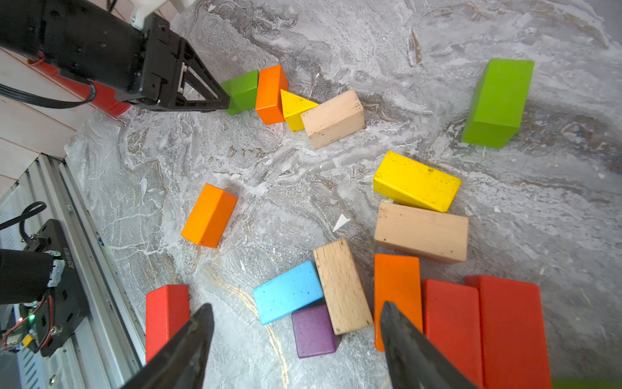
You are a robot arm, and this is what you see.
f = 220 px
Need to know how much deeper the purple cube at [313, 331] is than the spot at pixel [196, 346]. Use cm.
About 9.4 cm.

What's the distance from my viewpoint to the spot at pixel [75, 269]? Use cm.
About 30.8 cm.

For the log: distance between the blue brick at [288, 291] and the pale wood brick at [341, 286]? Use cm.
About 4.4 cm.

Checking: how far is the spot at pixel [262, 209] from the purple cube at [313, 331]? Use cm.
About 12.5 cm.

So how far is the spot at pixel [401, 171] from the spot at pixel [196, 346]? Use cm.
About 17.4 cm.

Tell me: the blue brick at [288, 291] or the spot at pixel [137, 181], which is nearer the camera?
The blue brick at [288, 291].

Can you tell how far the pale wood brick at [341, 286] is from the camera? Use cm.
About 16.6 cm.

